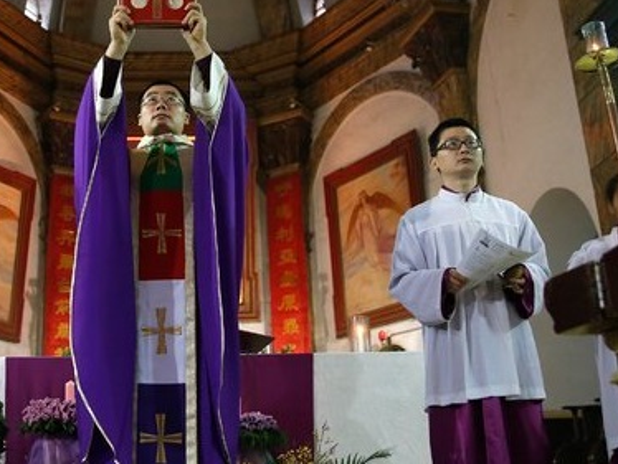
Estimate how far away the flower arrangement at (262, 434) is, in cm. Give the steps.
Edges: (239, 436), (285, 436)
Real span ≈ 22.2 cm
Apparent span = 285 − 239 = 46 px
Focal length ≈ 910 px
Distance from the camera = focal length × real span ÷ apparent span = 910 × 22.2 ÷ 46 = 439.2 cm
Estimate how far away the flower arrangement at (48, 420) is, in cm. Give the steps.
Edges: (21, 417), (76, 417)
Real span ≈ 26.3 cm
Apparent span = 76 − 21 = 55 px
Distance from the camera = focal length × real span ÷ apparent span = 910 × 26.3 ÷ 55 = 435.1 cm
